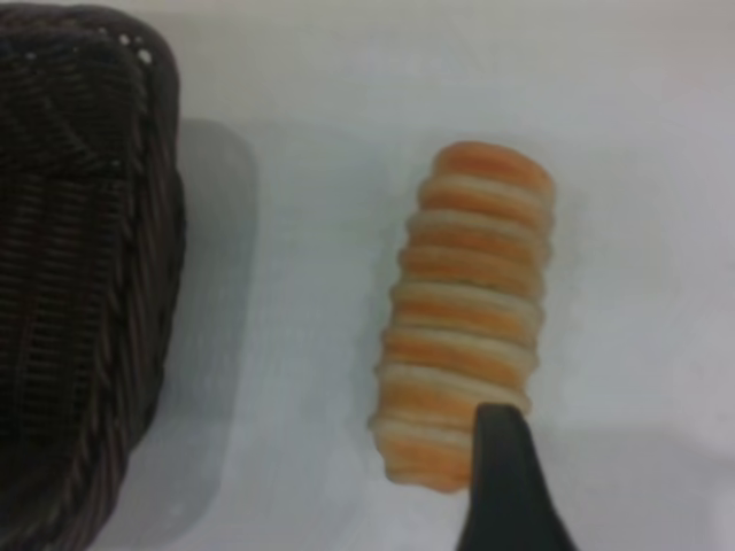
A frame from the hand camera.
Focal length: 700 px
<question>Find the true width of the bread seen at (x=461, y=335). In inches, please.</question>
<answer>2.3 inches.</answer>
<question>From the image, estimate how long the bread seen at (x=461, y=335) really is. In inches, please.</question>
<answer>5.6 inches.</answer>
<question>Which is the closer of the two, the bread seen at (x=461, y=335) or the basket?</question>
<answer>The bread.</answer>
